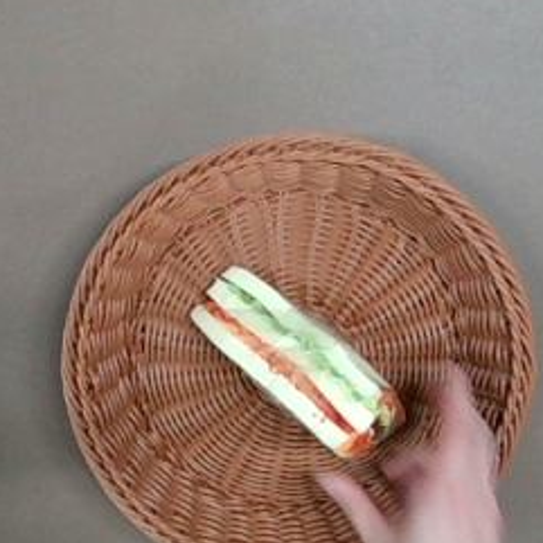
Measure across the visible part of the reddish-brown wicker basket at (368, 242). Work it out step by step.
Real size: about 28.8 cm
Edge pixels: (112, 496), (472, 206)
Size in pixels = sqrt((472 - 112)^2 + (496 - 206)^2) = 462 px
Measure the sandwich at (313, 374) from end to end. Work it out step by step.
Real size: about 14.2 cm
Edge pixels: (213, 286), (385, 436)
Size in pixels = sqrt((385 - 213)^2 + (436 - 286)^2) = 228 px
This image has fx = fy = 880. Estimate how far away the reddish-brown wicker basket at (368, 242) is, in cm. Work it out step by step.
Depth = focal length * real size / size in pixels = 880 * 28.8 / 462 = 54.9 cm
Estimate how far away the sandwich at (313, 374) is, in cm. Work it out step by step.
Depth = focal length * real size / size in pixels = 880 * 14.2 / 228 = 54.8 cm
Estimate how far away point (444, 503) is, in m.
0.496
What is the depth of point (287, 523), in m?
0.598
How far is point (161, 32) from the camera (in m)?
0.558
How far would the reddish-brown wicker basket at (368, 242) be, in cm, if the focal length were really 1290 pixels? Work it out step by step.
Depth = focal length * real size / size in pixels = 1290 * 28.8 / 462 = 80.4 cm
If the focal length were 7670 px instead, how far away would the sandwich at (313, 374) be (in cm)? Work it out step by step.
Depth = focal length * real size / size in pixels = 7670 * 14.2 / 228 = 477.7 cm
